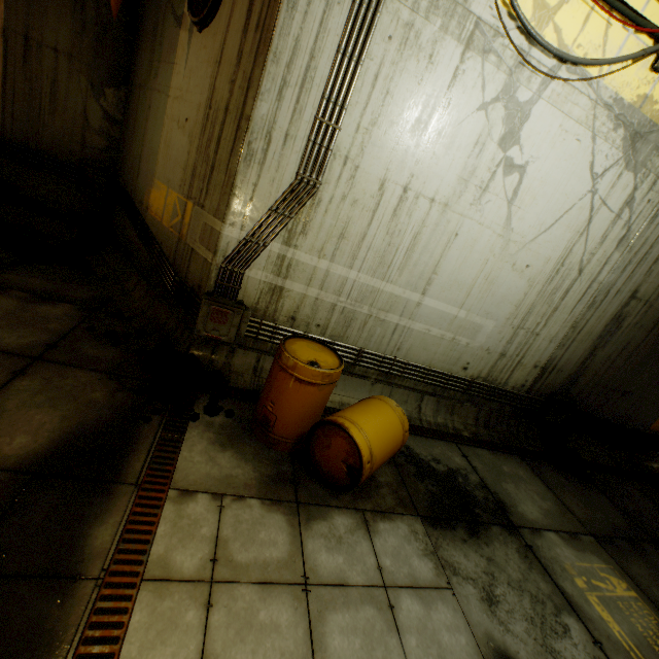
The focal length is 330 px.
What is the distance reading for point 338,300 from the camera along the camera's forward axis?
4.83 m

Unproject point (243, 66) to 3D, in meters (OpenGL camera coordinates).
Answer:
(-0.99, 3.02, -3.79)

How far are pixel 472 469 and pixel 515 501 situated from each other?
0.68 m

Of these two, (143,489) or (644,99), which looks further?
(644,99)

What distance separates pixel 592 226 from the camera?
199 inches

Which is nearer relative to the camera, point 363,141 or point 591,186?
point 363,141

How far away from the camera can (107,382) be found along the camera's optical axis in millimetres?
3850

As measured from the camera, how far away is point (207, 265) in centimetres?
439

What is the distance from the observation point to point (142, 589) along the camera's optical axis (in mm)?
2270

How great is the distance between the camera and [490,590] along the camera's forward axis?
330cm

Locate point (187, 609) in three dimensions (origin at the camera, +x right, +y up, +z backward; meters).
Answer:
(-0.97, -1.92, -2.27)

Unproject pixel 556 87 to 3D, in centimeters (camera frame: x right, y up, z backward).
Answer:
(285, 304, -414)

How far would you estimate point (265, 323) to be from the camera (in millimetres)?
4742

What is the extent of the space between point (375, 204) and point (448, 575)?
427 cm

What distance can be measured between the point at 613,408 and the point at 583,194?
16.0ft

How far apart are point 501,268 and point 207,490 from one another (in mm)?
4963

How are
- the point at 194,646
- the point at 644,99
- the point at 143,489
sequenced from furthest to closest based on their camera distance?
the point at 644,99
the point at 143,489
the point at 194,646

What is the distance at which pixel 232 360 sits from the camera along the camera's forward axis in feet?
16.0

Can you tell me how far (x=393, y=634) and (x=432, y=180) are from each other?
15.7 feet

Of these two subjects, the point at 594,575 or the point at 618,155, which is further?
the point at 618,155

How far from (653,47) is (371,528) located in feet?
21.5

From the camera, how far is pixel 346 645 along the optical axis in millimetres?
2428

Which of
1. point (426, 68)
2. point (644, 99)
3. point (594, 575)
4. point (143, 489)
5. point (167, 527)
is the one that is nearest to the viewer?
point (167, 527)
